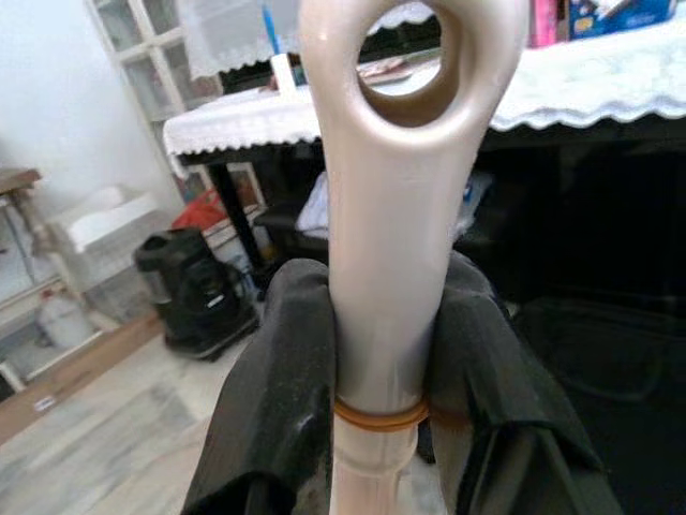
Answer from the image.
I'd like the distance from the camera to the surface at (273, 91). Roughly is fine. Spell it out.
One hundred twenty-one centimetres.
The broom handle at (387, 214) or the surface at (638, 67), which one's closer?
The broom handle at (387, 214).
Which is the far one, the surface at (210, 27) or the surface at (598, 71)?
The surface at (210, 27).
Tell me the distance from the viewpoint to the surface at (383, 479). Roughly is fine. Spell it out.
Eleven centimetres.
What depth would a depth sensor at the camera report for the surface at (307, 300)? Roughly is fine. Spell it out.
Eight centimetres.
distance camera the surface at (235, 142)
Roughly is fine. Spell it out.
One hundred twenty centimetres.
